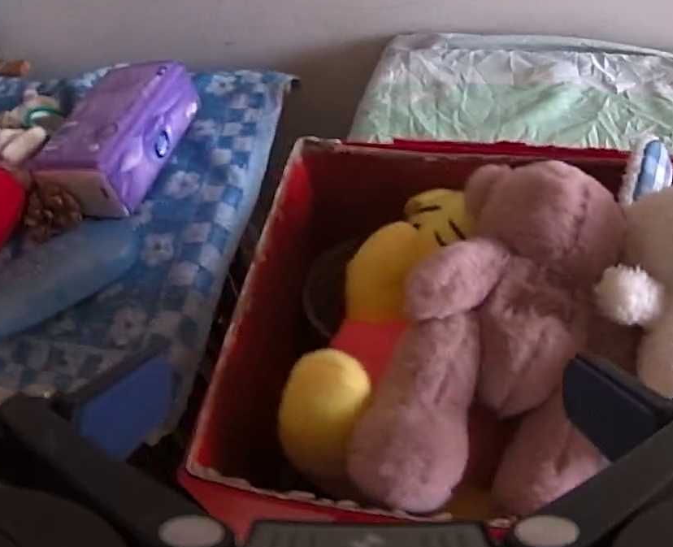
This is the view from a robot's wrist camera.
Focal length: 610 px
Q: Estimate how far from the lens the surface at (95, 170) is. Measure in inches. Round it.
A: 18 in
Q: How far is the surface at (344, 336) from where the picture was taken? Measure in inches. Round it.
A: 10 in
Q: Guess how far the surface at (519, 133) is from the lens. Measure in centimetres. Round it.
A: 50 cm
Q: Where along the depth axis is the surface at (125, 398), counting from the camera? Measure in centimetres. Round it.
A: 12 cm
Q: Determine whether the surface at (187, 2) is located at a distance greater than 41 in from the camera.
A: no
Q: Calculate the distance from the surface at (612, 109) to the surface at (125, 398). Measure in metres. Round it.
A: 0.53 m
